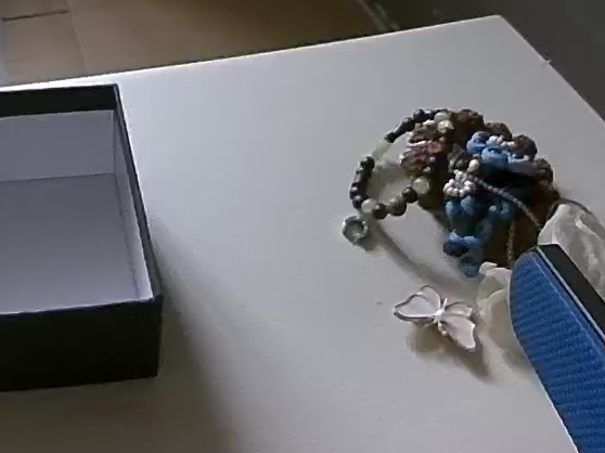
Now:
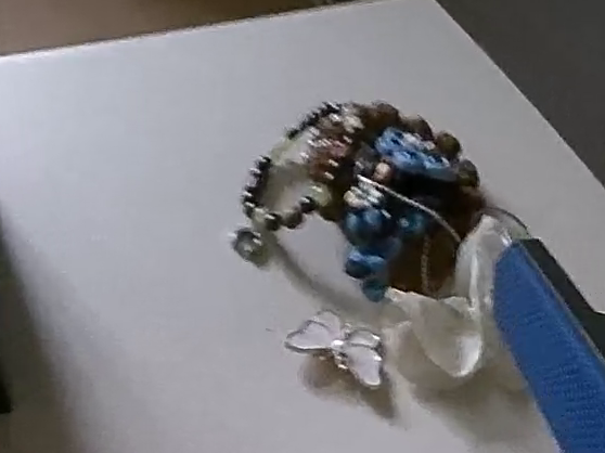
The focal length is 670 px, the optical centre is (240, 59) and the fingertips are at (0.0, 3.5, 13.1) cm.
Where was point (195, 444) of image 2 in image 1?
[318, 402]
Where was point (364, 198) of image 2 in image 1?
[459, 188]
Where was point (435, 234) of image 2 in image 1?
[519, 219]
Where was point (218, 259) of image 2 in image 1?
[331, 244]
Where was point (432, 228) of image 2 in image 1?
[516, 214]
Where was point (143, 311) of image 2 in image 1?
[269, 288]
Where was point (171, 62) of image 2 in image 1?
[274, 76]
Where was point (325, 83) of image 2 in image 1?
[417, 95]
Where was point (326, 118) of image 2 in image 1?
[421, 123]
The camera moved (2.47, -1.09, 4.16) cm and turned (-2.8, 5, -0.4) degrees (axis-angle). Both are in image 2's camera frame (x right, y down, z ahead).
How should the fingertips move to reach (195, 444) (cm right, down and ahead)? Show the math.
In image 1: (318, 402)
Lens distortion: too large to triangulate
Estimated depth ≈ 20.7 cm
Right of the camera ≈ -1.6 cm
Down from the camera ≈ 13.5 cm
From the fingertips = (right, down, depth) − fingertips = (-1.6, 13.5, 20.7) − (0.0, 3.5, 13.1) = (-1.6, 10.0, 7.6) cm
Between the fingers? no
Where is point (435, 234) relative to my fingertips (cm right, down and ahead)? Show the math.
In image 1: (519, 219)
Lens distortion: too large to triangulate
Estimated depth ≈ 26.8 cm
Right of the camera ≈ 8.2 cm
Down from the camera ≈ 7.4 cm
From the fingertips = (right, down, depth) − fingertips = (8.2, 7.4, 26.8) − (0.0, 3.5, 13.1) = (8.2, 3.9, 13.7) cm
Between the fingers? no
